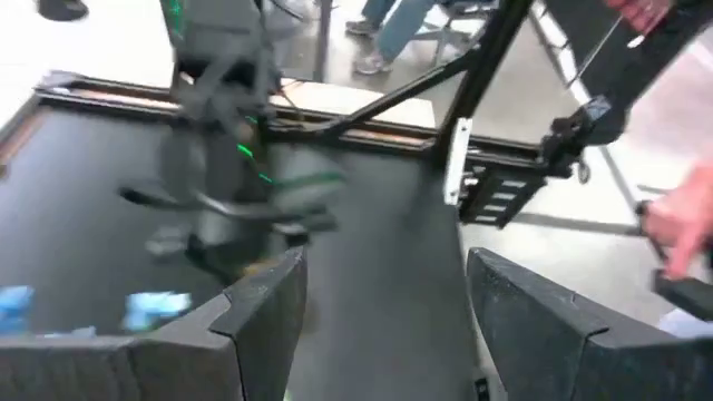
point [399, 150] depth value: 27.7 inches.
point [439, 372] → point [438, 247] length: 7.6 inches.
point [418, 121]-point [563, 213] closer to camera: Point [418, 121].
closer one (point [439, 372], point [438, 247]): Point [439, 372].
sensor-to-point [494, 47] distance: 20.9 inches.
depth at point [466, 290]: 21.8 inches.
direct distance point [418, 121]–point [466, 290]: 14.5 inches.
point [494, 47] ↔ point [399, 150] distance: 9.7 inches.
